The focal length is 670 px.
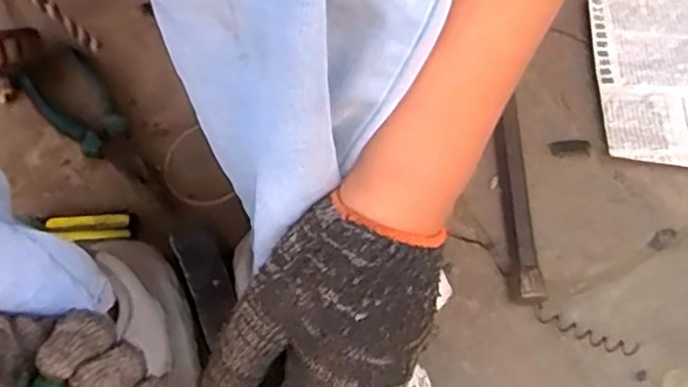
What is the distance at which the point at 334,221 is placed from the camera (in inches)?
10.67

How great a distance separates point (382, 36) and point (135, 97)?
15.09 inches

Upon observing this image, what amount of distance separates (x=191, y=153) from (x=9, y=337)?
0.29 metres

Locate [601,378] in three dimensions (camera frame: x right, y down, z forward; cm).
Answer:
(17.3, 12.4, 44.4)

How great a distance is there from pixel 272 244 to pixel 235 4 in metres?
0.11

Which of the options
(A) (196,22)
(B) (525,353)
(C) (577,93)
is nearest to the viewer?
(A) (196,22)

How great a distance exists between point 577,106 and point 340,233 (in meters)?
0.34

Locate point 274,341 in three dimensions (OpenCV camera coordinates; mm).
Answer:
(-29, 61, 280)

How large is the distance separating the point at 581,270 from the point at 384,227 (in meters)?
0.27

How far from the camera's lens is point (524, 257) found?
1.541ft

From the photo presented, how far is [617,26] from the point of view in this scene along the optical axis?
0.55 m

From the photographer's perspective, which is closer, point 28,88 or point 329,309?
point 329,309

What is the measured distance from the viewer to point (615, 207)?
19.41 inches

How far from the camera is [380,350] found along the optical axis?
0.886 ft

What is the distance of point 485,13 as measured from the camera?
0.25 m

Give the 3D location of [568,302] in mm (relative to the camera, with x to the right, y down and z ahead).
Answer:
(160, 78, 469)

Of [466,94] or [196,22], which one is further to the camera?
[466,94]

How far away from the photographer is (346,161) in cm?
28.2

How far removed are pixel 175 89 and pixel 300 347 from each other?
0.35m

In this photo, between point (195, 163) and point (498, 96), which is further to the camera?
point (195, 163)

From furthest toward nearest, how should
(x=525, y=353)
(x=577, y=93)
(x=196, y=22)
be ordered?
(x=577, y=93) > (x=525, y=353) > (x=196, y=22)

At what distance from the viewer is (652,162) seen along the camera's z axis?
49.7 centimetres

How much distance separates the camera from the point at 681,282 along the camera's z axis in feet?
1.51
